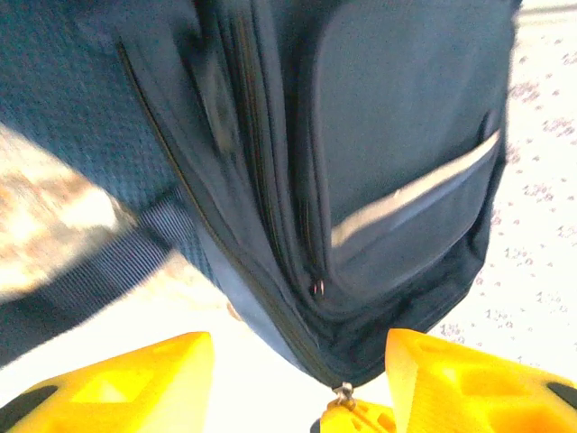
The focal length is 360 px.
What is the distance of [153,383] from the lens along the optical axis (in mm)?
65

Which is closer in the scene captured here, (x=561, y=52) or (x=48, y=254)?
(x=48, y=254)

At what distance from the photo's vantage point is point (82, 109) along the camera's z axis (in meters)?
0.135

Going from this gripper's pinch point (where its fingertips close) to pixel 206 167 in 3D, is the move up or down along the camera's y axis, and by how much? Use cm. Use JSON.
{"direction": "up", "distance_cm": 5.2}

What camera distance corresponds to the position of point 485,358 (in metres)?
0.071

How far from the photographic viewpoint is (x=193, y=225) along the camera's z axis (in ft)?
0.583

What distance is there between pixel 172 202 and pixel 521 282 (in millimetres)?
631

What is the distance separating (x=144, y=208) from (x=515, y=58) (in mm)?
730

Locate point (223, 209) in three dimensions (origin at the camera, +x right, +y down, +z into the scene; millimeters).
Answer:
(-26, -3, 130)

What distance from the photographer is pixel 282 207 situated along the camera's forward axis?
0.150 meters

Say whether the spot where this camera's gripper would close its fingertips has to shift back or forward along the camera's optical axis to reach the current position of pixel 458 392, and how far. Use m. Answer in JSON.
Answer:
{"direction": "back", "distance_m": 0.032}

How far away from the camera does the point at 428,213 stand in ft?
0.799

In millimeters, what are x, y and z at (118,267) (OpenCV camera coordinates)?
(-77, 22, 155)

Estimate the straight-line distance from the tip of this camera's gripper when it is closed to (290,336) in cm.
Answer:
7.4

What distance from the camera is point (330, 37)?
0.141 m

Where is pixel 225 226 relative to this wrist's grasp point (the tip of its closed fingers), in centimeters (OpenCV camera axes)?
(-2.6, -3.1, 3.9)

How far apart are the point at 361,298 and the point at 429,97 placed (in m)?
0.125

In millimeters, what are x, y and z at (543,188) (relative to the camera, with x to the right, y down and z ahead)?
(423, -47, 591)

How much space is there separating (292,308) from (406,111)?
4.90 inches

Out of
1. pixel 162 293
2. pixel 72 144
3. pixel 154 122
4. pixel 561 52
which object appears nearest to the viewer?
pixel 154 122

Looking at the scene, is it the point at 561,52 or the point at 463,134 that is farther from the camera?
the point at 561,52

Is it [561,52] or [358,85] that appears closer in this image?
[358,85]

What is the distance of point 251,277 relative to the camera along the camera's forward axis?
0.463 feet

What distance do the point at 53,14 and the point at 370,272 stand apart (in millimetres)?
183

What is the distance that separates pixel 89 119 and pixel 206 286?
11.0cm

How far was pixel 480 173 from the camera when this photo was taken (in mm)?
292

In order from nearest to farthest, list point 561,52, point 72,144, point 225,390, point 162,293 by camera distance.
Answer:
1. point 72,144
2. point 162,293
3. point 225,390
4. point 561,52
